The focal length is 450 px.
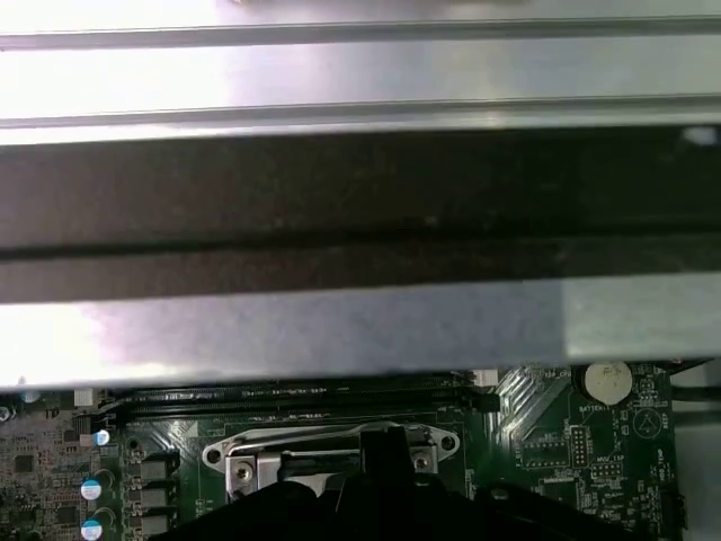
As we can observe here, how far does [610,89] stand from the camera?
219mm

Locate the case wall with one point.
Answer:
[361, 202]

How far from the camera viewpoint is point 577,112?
219 mm

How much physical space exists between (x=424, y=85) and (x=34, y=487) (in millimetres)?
241

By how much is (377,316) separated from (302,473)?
158mm

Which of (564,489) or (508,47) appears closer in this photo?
(564,489)

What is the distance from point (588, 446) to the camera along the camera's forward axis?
0.602 ft

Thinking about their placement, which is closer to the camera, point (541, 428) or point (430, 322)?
point (430, 322)

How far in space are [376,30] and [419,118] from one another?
0.047m

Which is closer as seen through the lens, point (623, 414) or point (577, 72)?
point (623, 414)

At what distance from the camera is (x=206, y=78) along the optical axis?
0.210 metres

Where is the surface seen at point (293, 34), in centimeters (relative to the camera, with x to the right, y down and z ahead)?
(-3.1, -11.5, 21.2)

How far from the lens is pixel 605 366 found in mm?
180

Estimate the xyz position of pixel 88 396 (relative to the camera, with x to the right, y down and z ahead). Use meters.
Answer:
(-0.097, 0.043, 0.159)

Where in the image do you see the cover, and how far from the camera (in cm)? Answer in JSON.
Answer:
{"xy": [269, 467], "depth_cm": 17.2}

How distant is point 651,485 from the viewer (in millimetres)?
184

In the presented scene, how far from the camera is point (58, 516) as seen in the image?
0.568ft

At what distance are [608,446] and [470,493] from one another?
61 millimetres

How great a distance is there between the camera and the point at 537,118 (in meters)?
0.218
